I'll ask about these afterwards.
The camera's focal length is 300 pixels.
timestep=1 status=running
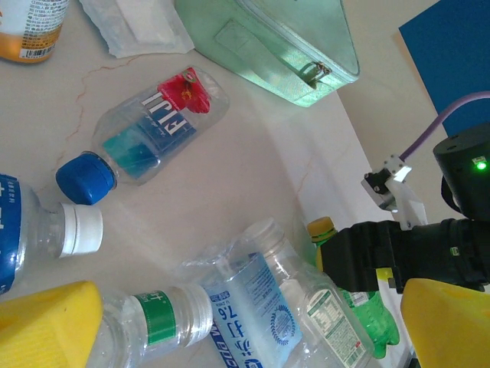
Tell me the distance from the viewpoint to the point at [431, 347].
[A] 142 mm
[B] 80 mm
B
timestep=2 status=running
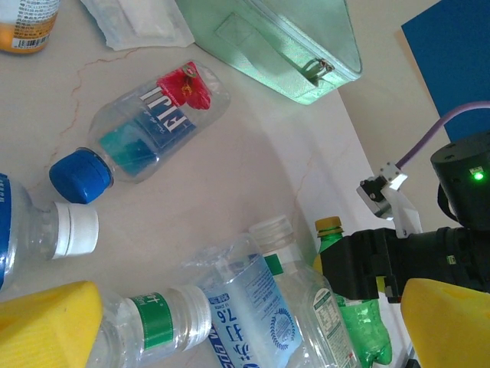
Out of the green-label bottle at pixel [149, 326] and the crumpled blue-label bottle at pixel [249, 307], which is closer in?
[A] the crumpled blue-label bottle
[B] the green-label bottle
B
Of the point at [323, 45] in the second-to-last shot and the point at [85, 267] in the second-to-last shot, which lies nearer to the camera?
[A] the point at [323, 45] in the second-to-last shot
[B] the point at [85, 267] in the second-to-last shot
B
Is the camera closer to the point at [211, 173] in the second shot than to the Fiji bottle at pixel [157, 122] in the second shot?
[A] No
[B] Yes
A
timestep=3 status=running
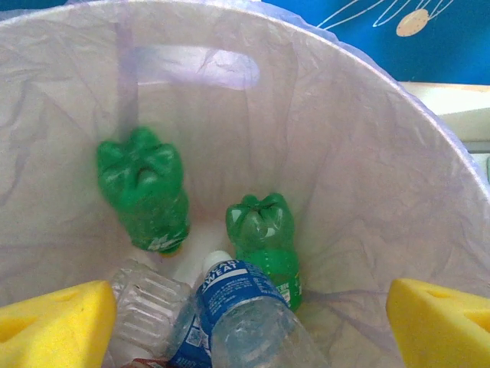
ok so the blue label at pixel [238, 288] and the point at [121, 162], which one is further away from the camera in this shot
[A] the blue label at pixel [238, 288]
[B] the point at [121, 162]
B
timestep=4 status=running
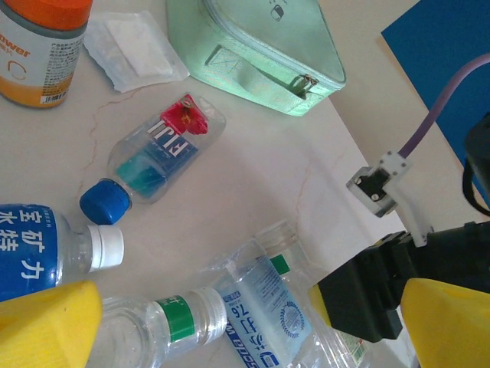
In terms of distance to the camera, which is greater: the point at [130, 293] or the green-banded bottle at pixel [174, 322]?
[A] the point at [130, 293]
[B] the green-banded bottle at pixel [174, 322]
A
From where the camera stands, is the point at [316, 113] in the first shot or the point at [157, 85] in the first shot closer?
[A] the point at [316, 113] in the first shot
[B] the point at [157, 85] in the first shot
B
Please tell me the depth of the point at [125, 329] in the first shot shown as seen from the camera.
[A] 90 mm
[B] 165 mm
B
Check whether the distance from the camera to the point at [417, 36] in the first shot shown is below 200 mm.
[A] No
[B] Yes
A
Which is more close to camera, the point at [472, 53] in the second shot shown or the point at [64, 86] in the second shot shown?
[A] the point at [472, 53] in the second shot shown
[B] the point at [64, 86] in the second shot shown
B
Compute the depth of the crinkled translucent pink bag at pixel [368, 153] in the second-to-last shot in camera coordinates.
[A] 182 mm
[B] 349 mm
A
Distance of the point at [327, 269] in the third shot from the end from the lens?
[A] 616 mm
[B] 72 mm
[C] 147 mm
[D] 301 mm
D
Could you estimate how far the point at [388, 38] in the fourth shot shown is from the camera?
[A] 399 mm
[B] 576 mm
B
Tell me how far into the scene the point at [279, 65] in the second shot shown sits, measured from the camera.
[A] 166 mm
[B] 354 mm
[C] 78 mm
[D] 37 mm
B
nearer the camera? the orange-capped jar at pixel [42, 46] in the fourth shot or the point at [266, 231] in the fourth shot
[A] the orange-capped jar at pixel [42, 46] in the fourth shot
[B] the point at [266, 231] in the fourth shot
A
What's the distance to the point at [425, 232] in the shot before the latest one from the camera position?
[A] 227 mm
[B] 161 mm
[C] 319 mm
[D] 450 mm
B
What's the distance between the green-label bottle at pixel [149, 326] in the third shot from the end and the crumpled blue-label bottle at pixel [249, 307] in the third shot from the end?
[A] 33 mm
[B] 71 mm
B
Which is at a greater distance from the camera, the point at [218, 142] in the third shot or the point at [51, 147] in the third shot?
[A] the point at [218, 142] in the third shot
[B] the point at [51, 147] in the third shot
A
